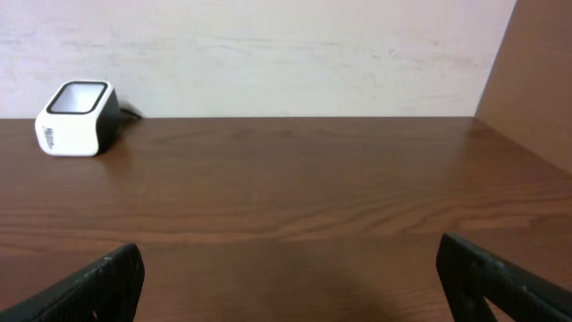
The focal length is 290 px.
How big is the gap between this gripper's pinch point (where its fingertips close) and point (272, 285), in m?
0.193

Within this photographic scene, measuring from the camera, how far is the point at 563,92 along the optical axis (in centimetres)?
46.6

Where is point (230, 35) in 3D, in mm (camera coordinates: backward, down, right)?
(-520, -224, -96)

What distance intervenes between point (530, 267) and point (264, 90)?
47.5 cm

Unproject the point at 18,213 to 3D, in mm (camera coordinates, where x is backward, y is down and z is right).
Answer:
(-335, 62, -309)

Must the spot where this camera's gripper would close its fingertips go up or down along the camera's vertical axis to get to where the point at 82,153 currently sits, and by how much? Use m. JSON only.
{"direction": "up", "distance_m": 0.045}

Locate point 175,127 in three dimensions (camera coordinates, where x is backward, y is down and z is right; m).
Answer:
(-0.549, -0.061, -0.204)

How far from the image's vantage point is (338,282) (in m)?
0.275

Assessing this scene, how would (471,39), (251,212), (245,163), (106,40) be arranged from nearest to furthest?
1. (251,212)
2. (245,163)
3. (106,40)
4. (471,39)

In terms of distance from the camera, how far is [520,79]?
53.6cm

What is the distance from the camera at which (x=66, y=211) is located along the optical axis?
34.1cm

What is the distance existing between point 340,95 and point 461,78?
260mm

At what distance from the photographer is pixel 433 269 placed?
0.292 m

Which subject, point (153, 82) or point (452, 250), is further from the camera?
point (153, 82)

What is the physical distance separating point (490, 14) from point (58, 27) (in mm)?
778

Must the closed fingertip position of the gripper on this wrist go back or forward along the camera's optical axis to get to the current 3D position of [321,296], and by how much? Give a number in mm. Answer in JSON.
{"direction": "forward", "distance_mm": 166}

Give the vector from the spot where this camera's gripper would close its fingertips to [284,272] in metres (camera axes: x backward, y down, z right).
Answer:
(-0.187, 0.075, 0.001)

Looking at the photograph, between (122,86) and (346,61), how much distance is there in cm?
43.0

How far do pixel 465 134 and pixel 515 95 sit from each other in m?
0.112

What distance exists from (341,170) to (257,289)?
235mm

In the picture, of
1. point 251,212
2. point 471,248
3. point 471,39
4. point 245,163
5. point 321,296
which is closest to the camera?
point 471,248

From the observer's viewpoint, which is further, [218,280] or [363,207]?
[363,207]

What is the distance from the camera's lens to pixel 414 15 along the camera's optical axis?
532 mm

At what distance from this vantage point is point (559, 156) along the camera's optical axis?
1.563ft

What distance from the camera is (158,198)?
369 millimetres

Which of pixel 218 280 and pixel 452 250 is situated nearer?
pixel 452 250

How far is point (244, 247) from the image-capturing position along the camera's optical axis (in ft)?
1.006
